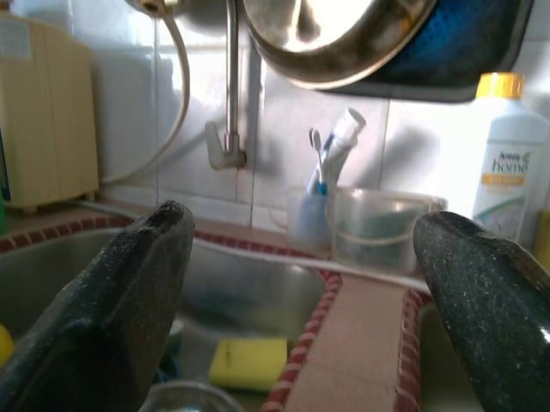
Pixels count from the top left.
Is the spot at pixel (228, 230) set back farther from the camera than the spot at pixel (167, 365)? (Y/N)
Y
Taking the spot at pixel (372, 239) as the reference, how far behind it is the spot at pixel (89, 98) in depth, in m? Use a full sentence.
The range offset of the spot at pixel (89, 98) beyond the spot at pixel (372, 239) is 0.229 m.
how far away is the spot at pixel (84, 246) from the camera in this shot
Give it in m. Use a full sentence.
The estimated depth of the spot at pixel (84, 246) from the camera is 0.525 m.
What's the camera depth reading for the spot at pixel (370, 280), in m? Use a full sentence.
Looking through the camera, the spot at pixel (370, 280) is about 0.395 m away.
Could you estimate how far the spot at pixel (468, 300) is from the camera, in m? Use a full sentence.
The distance between the lens and the spot at pixel (468, 300) is 0.075 m.
